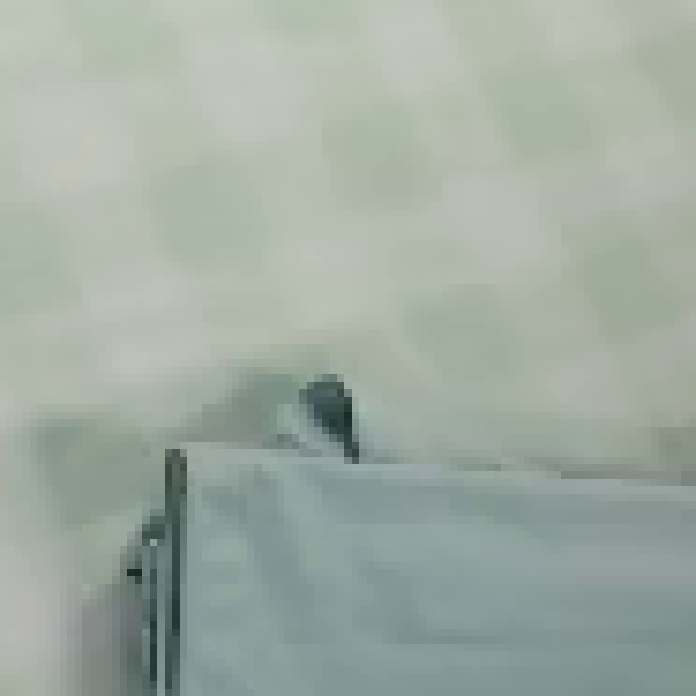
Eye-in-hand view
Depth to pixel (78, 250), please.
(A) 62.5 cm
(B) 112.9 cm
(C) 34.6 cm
(A) 62.5 cm
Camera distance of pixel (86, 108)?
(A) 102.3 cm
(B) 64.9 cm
(B) 64.9 cm
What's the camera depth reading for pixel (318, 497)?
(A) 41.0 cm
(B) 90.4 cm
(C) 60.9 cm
(C) 60.9 cm
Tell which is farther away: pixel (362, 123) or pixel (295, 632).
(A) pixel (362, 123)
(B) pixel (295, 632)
(A) pixel (362, 123)
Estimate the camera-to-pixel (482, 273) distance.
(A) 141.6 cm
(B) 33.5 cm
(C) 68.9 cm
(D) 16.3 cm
(C) 68.9 cm
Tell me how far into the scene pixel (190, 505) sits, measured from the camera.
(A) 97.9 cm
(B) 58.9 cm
(B) 58.9 cm
